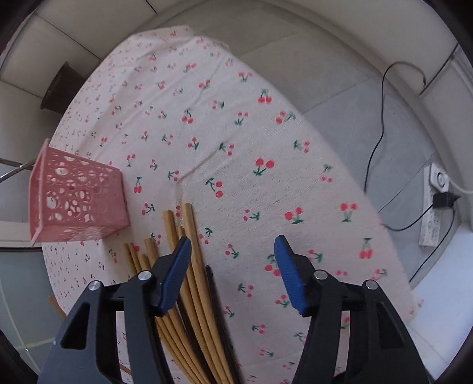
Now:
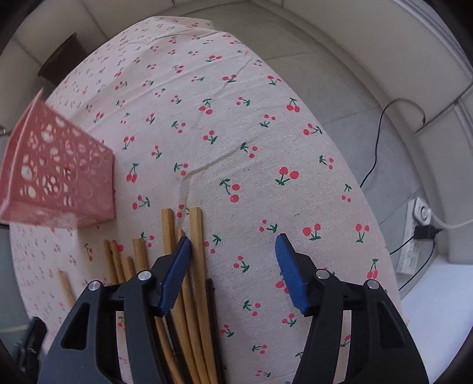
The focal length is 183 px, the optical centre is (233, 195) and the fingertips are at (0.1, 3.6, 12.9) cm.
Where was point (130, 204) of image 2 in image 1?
[140, 211]
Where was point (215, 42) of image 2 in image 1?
[189, 50]
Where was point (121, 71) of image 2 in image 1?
[113, 97]
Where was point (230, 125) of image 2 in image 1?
[208, 129]
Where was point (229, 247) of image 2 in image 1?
[219, 237]
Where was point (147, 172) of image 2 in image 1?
[148, 183]
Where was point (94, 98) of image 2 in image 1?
[96, 125]
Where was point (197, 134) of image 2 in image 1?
[183, 143]
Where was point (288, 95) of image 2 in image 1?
[260, 88]
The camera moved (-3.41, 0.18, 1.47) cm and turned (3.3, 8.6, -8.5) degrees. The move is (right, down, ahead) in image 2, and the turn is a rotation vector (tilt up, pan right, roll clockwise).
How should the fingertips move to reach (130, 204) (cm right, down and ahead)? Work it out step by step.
Match in image 1: (140, 211)
Lens distortion: large, but it mostly cancels out here
Without the rotation = (140, 211) rotated by (-3.3, -8.6, 8.5) degrees = (99, 206)
Parallax in x = 99 - 130 = -31 px
Pixels from centre = 99 - 233 = -134 px
Depth = (focal length × move right - pixels from centre × move ahead) / parallax = (183 × (-3.41) - (-134) × 1.47) / (-31) = (-624.03 - (-196.98)) / (-31) = -427.05 / (-31) = 13.8 cm
Right of the camera ≈ -8.7 cm
Down from the camera ≈ 0.8 cm
Offset = (right, down, depth) - fingertips = (-8.7, 0.8, 13.8) - (0.1, 3.6, 12.9) = (-8.8, -2.8, 0.9) cm
Between the fingers? no
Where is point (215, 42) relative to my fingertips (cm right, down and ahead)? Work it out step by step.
Match in image 1: (189, 50)
Lens distortion: large, but it mostly cancels out here
Without the rotation = (189, 50) rotated by (-3.3, -8.6, 8.5) degrees = (183, 54)
Parallax in x = 183 - 215 = -32 px
Pixels from centre = 183 - 233 = -50 px
Depth = (focal length × move right - pixels from centre × move ahead) / parallax = (183 × (-3.41) - (-50) × 1.47) / (-32) = (-624.03 - (-73.5)) / (-32) = -550.53 / (-32) = 17.2 cm
Right of the camera ≈ -2.4 cm
Down from the camera ≈ -19.7 cm
Offset = (right, down, depth) - fingertips = (-2.4, -19.7, 17.2) - (0.1, 3.6, 12.9) = (-2.5, -23.3, 4.3) cm
Between the fingers? no
